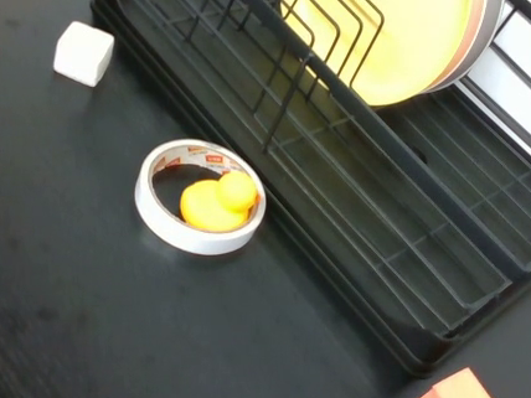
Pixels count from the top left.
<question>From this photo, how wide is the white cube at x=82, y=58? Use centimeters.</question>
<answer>4.1 centimeters.</answer>
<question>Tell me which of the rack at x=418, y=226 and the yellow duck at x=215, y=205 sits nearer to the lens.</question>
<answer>The yellow duck.</answer>
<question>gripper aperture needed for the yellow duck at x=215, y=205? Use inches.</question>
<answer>1.5 inches.</answer>
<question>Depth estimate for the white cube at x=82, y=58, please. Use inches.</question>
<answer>22.4 inches.</answer>
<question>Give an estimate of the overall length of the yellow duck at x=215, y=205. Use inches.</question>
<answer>2.2 inches.</answer>
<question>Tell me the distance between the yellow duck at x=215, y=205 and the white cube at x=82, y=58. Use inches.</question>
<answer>6.2 inches.</answer>
